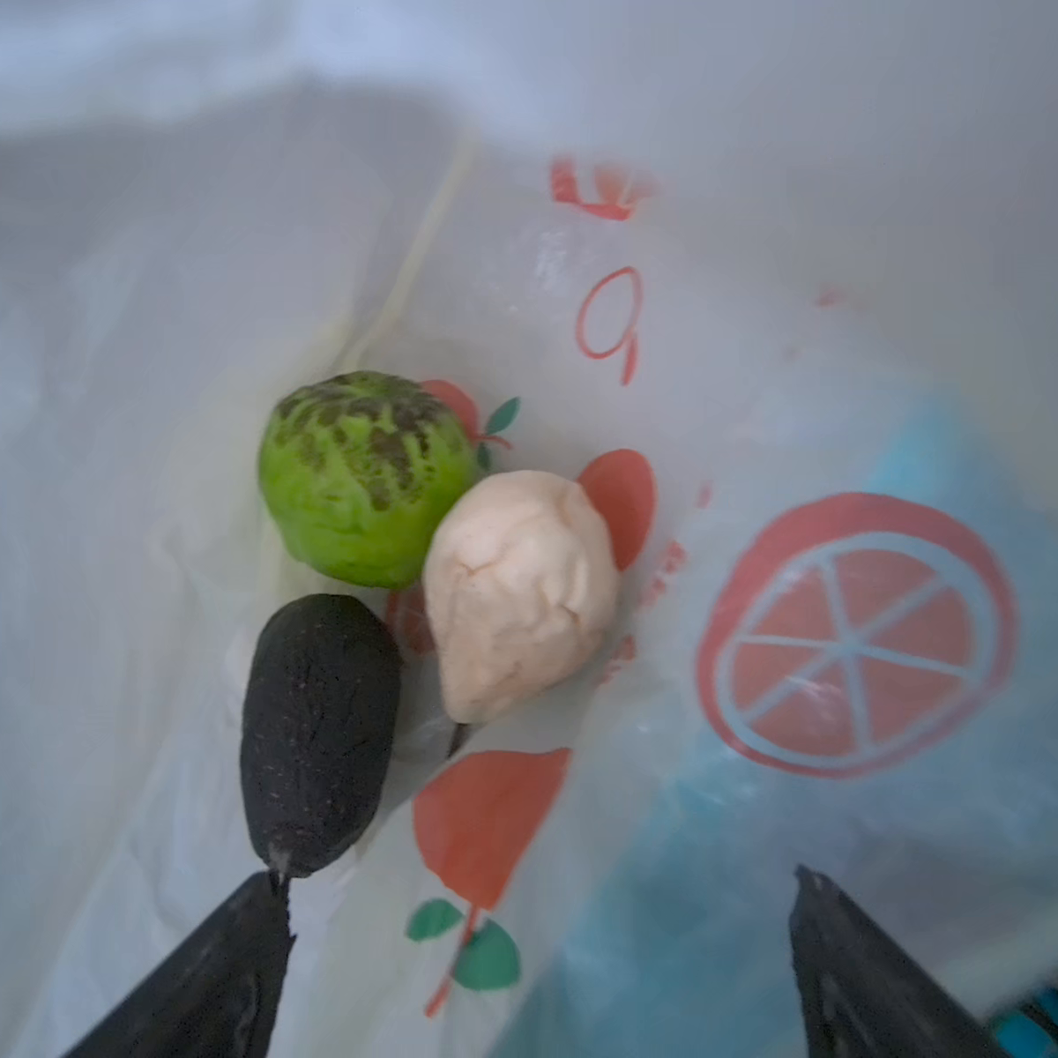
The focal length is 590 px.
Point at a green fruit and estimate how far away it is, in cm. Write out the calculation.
Location: (368, 465)
Endpoints: (304, 562), (413, 382)
Apparent size = √((413 - 304)² + (562 - 382)²) = 210 px
Real size ≈ 6.9 cm
Depth = focal length × real size / apparent size = 590 × 6.9 / 210 = 19.4 cm
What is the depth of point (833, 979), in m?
0.079
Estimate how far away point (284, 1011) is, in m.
0.180
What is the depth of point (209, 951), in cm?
7.5
